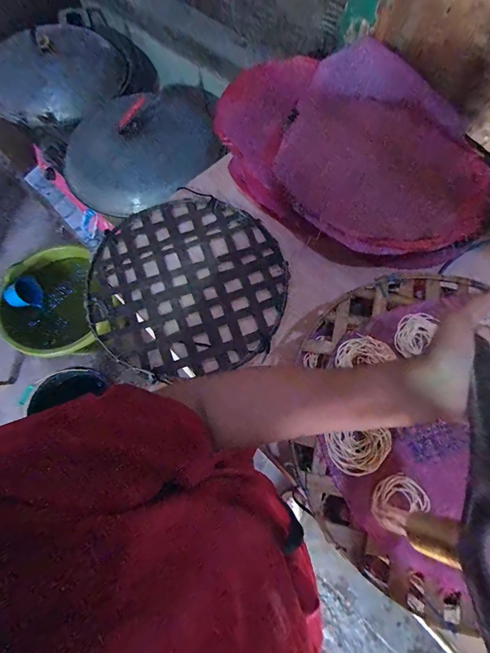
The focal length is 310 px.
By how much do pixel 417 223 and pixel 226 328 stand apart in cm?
37.1

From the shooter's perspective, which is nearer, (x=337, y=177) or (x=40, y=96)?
(x=337, y=177)

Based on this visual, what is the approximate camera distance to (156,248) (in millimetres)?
590

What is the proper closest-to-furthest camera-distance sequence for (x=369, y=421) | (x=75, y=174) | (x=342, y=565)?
1. (x=369, y=421)
2. (x=75, y=174)
3. (x=342, y=565)

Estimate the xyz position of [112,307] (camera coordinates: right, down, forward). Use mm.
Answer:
(-240, -34, 558)

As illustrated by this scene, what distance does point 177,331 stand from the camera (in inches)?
20.95

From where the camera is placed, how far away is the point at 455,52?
0.626m

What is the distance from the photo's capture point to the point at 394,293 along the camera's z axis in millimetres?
453

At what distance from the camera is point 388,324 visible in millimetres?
426

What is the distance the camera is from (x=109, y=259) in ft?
1.913

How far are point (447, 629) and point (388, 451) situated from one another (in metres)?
0.177

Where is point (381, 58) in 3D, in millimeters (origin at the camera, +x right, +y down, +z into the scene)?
(297, -584, 674)

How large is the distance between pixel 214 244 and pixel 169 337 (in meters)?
0.196

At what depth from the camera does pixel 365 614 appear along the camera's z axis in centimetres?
114.3

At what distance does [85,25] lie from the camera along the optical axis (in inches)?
43.83

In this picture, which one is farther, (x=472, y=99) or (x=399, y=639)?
(x=399, y=639)

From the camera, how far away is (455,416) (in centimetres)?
25.8

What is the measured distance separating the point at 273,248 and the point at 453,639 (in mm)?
558

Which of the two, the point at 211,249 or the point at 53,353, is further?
the point at 53,353

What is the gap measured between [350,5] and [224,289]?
656 millimetres

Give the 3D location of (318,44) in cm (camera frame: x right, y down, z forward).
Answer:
(22.3, -85.3, 93.8)

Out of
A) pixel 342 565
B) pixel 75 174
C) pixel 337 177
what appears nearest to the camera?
pixel 337 177
